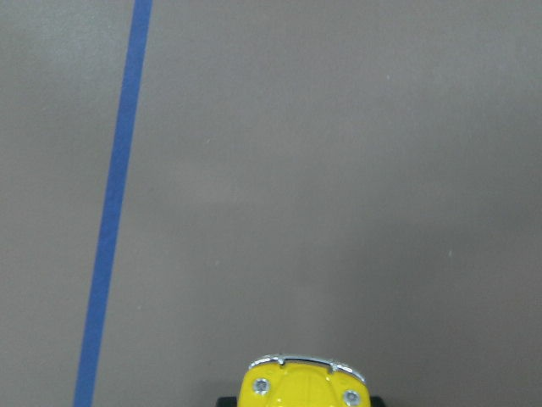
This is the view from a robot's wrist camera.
From the point at [69, 80], how far is the point at [9, 348]?
Options: 3.1 cm | 33.0 cm | 15.0 cm | 6.9 cm

15.0 cm

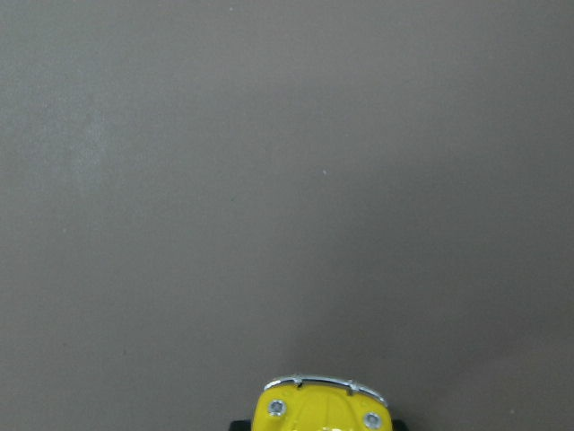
From the point at [213, 414], how far is the point at [480, 36]?
Options: 30.7 cm | 21.5 cm | 43.8 cm

21.5 cm

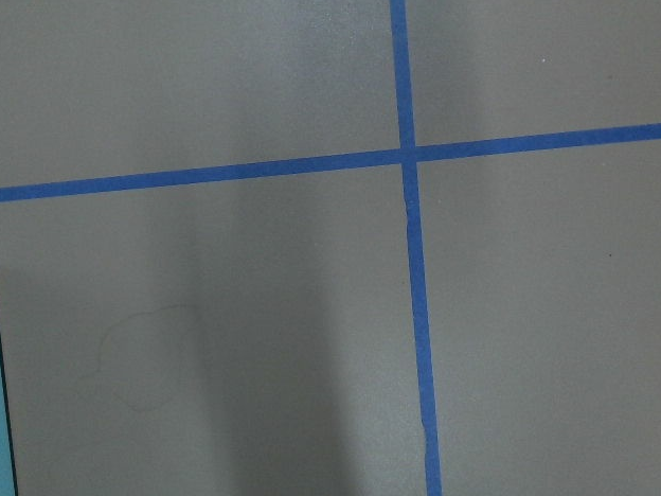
From the point at [105, 106], how far is the point at [375, 266]?
Options: 22.8 cm | 13.8 cm | 8.4 cm

22.8 cm

